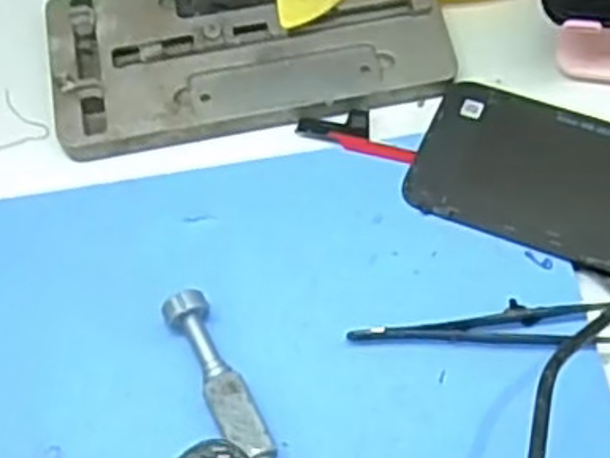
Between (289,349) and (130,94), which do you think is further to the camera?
(130,94)

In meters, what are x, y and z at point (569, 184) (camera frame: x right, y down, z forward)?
(0.113, -0.019, 0.385)

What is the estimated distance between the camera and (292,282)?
37.5 centimetres

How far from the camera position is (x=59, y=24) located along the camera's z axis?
44.3cm

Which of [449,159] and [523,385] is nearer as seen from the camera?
[523,385]

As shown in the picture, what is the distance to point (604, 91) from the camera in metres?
0.415

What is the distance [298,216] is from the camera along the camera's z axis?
392 millimetres

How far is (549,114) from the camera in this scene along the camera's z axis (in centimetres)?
40.7

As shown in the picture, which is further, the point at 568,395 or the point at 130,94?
the point at 130,94

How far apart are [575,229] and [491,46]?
106 mm

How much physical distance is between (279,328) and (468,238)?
8.7cm

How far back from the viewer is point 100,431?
346 millimetres

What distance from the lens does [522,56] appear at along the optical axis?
430mm

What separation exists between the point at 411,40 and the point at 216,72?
9.0 centimetres

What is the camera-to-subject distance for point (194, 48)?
428 millimetres

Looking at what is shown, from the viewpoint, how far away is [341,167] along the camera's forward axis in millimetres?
403

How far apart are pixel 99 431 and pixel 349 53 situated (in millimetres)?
201

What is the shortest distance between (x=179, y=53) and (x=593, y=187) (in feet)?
0.638

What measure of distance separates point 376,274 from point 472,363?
0.055 meters

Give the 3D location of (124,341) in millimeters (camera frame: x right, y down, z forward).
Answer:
(-71, 45, 363)

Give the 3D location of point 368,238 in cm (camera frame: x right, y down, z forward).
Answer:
(2.7, 0.4, 38.3)
